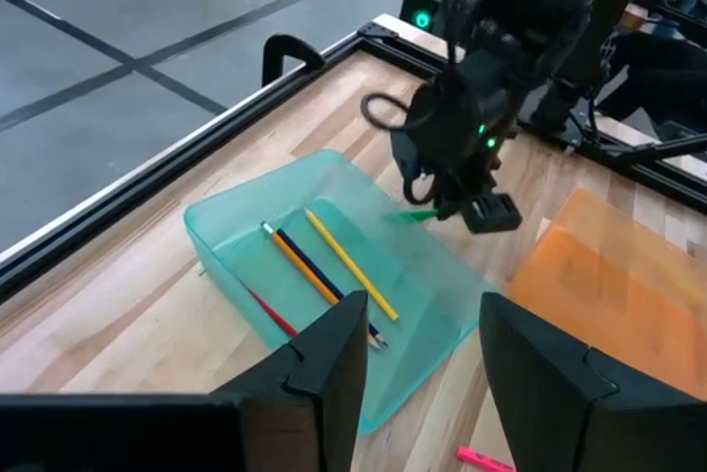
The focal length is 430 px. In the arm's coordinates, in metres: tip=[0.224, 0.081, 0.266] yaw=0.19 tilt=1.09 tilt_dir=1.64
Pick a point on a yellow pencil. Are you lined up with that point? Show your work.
Yellow pencil: at (309, 215)
Where the gripper would land if lowered straight down: below the picture
Error right in the picture ~ -0.049 m
Error up in the picture ~ 0.291 m
Picture right, in the arm's axes = (cos(yaw), sin(yaw)) = (cos(0.19), sin(0.19)) = (0.982, 0.189)
Picture up, in the arm's axes = (-sin(yaw), cos(yaw)) = (-0.189, 0.982)
Move = error right * picture right + error up * picture up = -0.049 * (0.982, 0.189) + 0.291 * (-0.189, 0.982) = (-0.103, 0.277) m
New position = tip + move = (0.224, 0.081) + (-0.103, 0.277) = (0.121, 0.358) m
Length of the move = sqrt((-0.103)**2 + 0.277**2) = 0.296 m
Lined up (within 0.02 m)? 0.296 >= 0.02, so no
